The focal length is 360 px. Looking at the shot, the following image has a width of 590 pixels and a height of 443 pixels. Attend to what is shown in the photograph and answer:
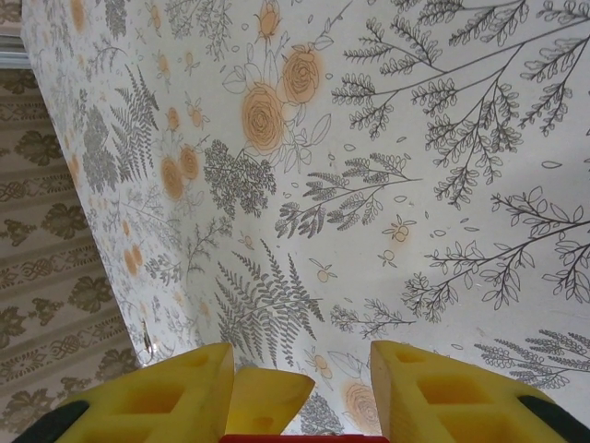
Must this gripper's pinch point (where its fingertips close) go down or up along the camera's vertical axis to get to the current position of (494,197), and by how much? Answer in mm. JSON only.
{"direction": "up", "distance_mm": 45}

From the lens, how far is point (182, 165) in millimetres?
313

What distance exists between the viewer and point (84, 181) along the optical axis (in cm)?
55.2

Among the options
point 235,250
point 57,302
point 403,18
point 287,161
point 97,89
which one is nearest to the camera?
point 403,18

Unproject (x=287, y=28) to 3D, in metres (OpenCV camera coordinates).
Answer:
(-0.006, -0.103, 0.191)

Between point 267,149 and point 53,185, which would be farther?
point 53,185

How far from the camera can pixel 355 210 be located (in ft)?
0.624

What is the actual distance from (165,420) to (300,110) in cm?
17.0

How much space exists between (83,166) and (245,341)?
0.400m

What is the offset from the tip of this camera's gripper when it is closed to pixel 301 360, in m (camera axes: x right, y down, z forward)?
(0.002, 0.065, 0.168)

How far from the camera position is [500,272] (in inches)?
5.72

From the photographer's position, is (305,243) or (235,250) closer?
(305,243)

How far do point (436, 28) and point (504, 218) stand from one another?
0.078 m

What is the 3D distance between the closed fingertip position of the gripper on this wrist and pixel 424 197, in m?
0.098

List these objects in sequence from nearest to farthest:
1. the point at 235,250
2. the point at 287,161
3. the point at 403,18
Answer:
the point at 403,18, the point at 287,161, the point at 235,250

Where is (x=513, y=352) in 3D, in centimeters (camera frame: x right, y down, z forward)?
(9.1, 5.5, 14.9)

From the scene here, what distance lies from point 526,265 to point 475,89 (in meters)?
0.070

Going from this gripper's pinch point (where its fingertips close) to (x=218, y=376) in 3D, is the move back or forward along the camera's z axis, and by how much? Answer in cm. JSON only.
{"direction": "back", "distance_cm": 1.8}

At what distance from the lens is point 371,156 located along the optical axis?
6.87 inches

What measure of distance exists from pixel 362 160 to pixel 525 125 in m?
0.072

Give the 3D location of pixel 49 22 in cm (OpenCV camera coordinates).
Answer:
(-33.0, -26.4, 47.3)

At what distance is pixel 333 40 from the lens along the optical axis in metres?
0.172

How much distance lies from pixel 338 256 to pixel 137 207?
0.973 feet

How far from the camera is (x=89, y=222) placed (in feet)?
1.931

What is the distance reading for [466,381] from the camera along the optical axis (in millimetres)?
70

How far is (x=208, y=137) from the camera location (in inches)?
10.66

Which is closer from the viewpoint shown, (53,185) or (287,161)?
(287,161)
